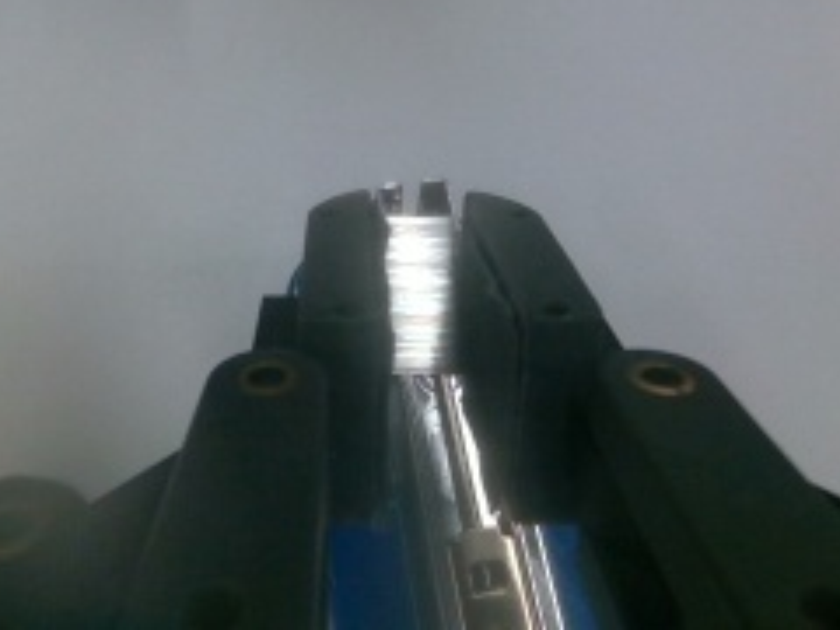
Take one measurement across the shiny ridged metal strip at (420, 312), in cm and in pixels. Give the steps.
Actual size ≈ 2.0 cm
Opposite edges: (420, 215), (420, 372)
Size in the image = 372 − 215 = 157 px
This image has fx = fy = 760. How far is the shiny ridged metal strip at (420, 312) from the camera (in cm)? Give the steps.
Depth = focal length × actual size ÷ size in the image = 760 × 2.0 ÷ 157 = 9.7 cm
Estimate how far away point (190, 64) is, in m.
0.225
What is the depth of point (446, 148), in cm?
20.6
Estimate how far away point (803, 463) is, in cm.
16.0
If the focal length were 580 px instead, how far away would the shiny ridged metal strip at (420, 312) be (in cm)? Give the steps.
Depth = focal length × actual size ÷ size in the image = 580 × 2.0 ÷ 157 = 7.4 cm
